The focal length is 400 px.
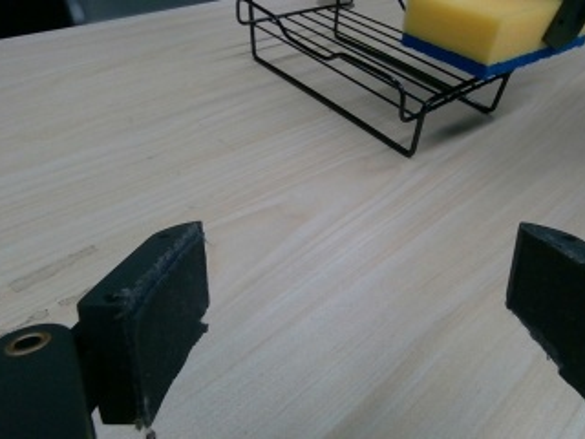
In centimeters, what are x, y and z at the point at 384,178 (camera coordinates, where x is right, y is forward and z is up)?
(6.2, 26.1, 2.7)

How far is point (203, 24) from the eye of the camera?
438 mm

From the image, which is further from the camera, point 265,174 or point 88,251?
point 265,174

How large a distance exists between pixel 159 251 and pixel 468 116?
306mm

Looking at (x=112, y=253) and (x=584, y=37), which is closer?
(x=112, y=253)

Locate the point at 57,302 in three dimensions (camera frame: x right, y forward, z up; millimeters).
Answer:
(-111, 196, -39)

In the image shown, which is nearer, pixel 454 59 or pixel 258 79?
pixel 454 59

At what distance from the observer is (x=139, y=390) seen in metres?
0.069

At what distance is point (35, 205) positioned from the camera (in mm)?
242

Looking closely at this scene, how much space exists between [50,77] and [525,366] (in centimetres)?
40.2

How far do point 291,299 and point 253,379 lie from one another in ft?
0.141

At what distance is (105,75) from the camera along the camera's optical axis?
0.353m

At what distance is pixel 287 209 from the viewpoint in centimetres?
24.1

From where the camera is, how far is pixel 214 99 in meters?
0.328

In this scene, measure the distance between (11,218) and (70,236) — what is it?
0.039 meters

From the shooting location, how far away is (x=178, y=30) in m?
0.425

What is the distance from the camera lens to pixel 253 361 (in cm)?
17.5

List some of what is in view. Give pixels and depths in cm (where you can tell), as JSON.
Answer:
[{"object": "black wire rack", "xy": [366, 68]}, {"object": "sponge", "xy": [487, 28], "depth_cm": 20.2}]
